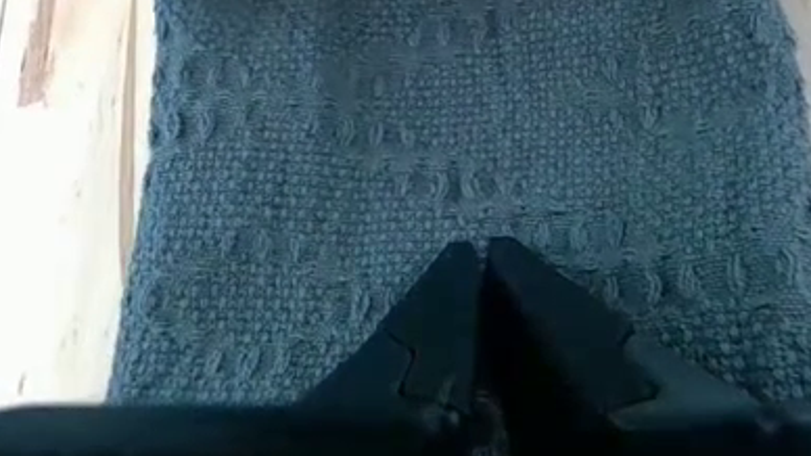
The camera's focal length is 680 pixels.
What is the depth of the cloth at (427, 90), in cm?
12.4
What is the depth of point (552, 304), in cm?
8.1
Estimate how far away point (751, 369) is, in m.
0.096
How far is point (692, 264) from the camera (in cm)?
10.4
